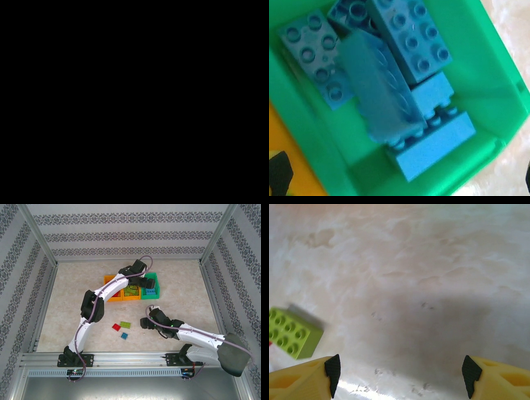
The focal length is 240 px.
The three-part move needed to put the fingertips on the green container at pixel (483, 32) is 44 mm to the right, 34 mm up and 67 mm forward.
